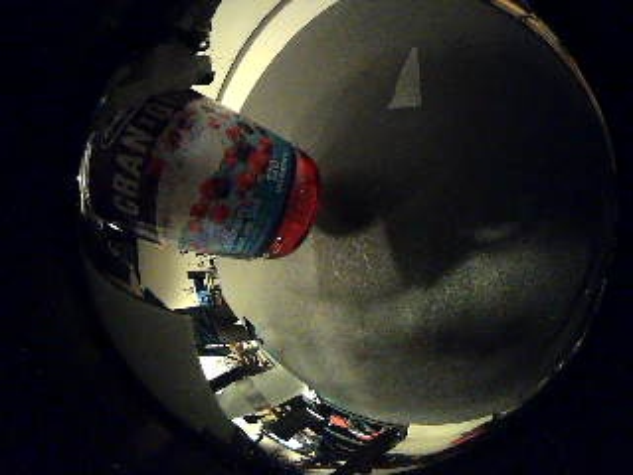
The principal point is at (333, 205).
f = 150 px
> Work out how far the surface at 355,187 is from the surface at 376,95. Answer in cm. Just the number.
7.0
> Depth of the surface at 428,143 from the viewer (cm)? Just the number.
7.0
> Work out how far the surface at 355,187 is from the camera's viewpoint. Answer in cm. Just the number.
9.5
> The surface at 226,278 and the surface at 398,149: which is further from the camera?
surface at 226,278
> Camera-to-surface at 430,163 range (cm)? Just the number.
6.9
> Tell me if the surface at 400,272 is nearer to the camera than 3 centimeters.
No
